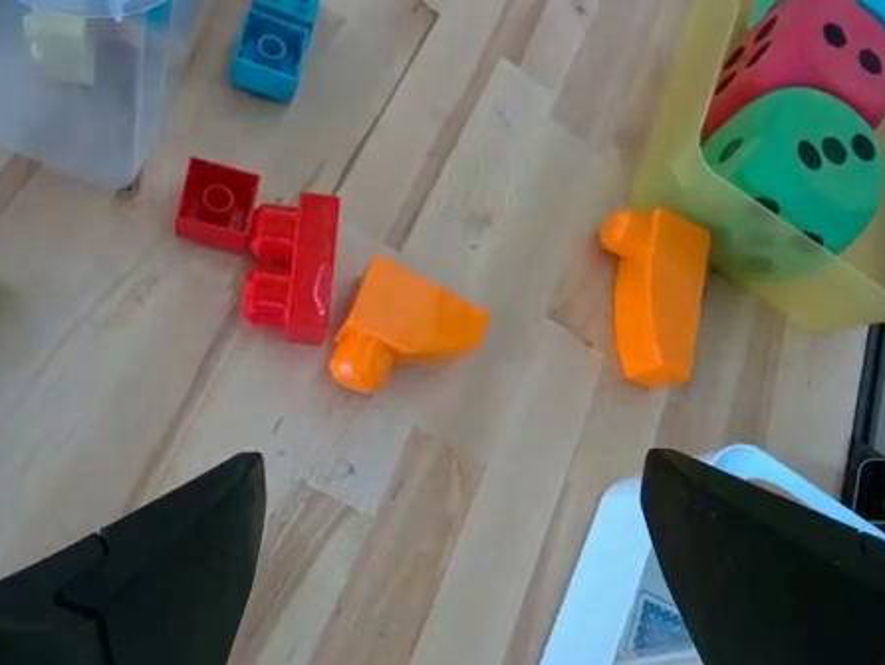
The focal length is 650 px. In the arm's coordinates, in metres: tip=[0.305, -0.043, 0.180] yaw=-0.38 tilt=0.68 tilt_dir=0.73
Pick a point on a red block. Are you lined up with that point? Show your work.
Red block: at (292, 265)
Spot straight below the gripper: (279, 506)
Gap right in the picture ≈ -0.004 m
Gap up in the picture ≈ 0.104 m
Picture right, in the arm's axes = (cos(yaw), sin(yaw)) = (cos(-0.38), sin(-0.38)) = (0.929, -0.371)
Picture up, in the arm's axes = (-sin(yaw), cos(yaw)) = (0.371, 0.929)
Move = gap right · picture right + gap up · picture up = -0.004 · (0.929, -0.371) + 0.104 · (0.371, 0.929) = (0.035, 0.098) m
New position = tip + move = (0.305, -0.043) + (0.035, 0.098) = (0.340, 0.055) m
Length of the move = √(0.035² + 0.098²) = 0.104 m
Lined up (within 0.02 m)? 0.104 ≥ 0.02, so no
